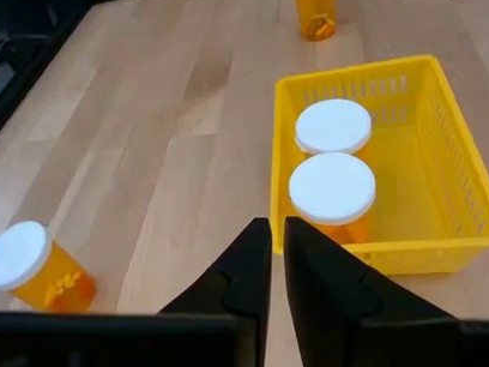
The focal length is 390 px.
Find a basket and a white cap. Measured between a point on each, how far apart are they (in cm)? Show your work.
Basket: at (438, 217), depth ~ 24.6 cm
White cap: at (332, 184), depth ~ 20.6 cm
Gap in the image plane ~ 8.2 cm
Depth gap = 24.6 - 20.6 = 4.0 cm
Total distance = sqrt(gap in the image plane**2 + depth gap**2) = sqrt(8.2**2 + 4.0**2) = 9.1 cm
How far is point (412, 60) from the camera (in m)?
0.267
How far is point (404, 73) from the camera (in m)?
0.274
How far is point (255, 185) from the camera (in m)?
0.304
